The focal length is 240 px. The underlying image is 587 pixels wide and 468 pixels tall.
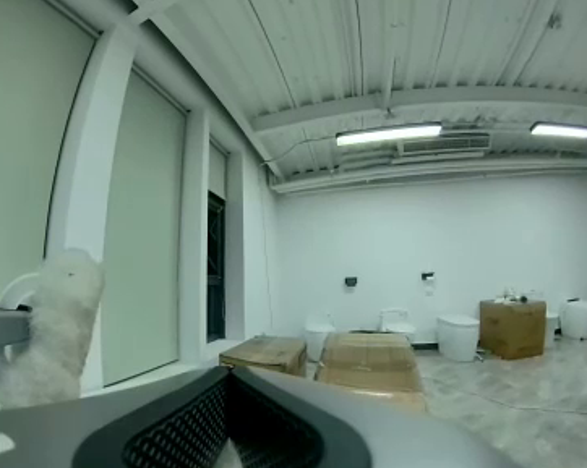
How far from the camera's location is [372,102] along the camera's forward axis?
2350mm

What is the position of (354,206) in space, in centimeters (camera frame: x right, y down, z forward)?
(90.9, -41.0, 374.2)

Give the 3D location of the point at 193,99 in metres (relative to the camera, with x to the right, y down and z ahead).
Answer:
(-0.784, -1.148, 1.818)

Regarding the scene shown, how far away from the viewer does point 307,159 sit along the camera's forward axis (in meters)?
3.613

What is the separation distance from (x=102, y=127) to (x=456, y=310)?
4.223 metres

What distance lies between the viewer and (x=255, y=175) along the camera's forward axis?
305.6 centimetres

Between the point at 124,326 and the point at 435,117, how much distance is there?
11.786ft

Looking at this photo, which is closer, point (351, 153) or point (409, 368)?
point (409, 368)

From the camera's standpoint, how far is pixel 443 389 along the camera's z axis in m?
1.932

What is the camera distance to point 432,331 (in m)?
3.206

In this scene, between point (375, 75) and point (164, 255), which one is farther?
point (375, 75)

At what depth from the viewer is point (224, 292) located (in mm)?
2417

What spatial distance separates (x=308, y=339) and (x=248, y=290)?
1059mm

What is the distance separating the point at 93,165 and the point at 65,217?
0.939 feet

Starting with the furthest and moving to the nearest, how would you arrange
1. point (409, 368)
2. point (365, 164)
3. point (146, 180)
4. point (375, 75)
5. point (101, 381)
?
1. point (365, 164)
2. point (375, 75)
3. point (146, 180)
4. point (409, 368)
5. point (101, 381)

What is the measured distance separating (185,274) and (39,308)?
5.396 feet

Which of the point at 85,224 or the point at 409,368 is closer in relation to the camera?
the point at 85,224

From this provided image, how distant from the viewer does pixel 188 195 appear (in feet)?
5.804

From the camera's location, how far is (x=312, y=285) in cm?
360.3

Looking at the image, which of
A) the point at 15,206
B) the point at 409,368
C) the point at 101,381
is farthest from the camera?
the point at 409,368

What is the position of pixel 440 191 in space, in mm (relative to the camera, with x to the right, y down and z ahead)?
(2182, -624, 3547)

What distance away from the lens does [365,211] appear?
3699 mm

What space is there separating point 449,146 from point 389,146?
0.776 metres
